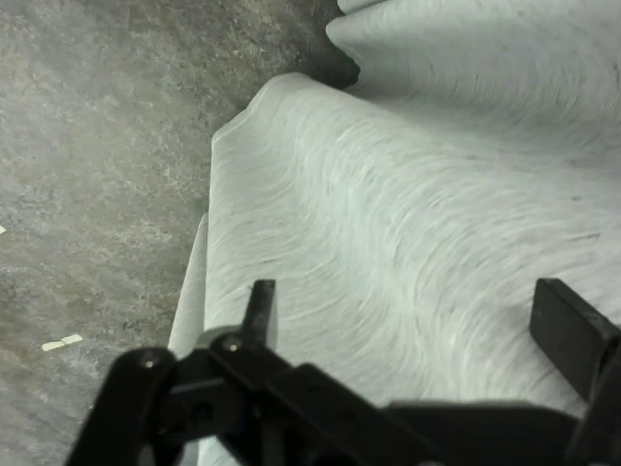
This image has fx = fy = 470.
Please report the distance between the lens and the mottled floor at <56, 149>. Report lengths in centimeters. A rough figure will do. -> 136
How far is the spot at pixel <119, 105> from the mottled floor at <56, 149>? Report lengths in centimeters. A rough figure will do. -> 22
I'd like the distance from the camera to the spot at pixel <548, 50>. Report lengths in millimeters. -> 447
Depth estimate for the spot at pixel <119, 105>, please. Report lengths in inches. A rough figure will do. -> 53
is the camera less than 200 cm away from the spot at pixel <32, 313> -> yes
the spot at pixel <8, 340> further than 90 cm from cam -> yes
